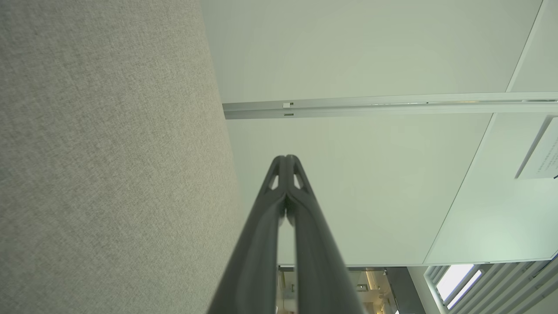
(1) What's the distance from my viewpoint to pixel 487,32?
Solution: 595 millimetres
(2) Say how far pixel 119,210 is from pixel 117,37.
Solution: 141 millimetres
(3) Could you work out the distance between pixel 81,103 and pixel 487,32?
Solution: 959 millimetres
(4) What is the distance between pixel 441,217 and pixel 194,18, measured point to point?
Solution: 1268 millimetres
(5) Is pixel 194,18 more remote from the camera than pixel 112,149? Yes or no?
Solution: yes
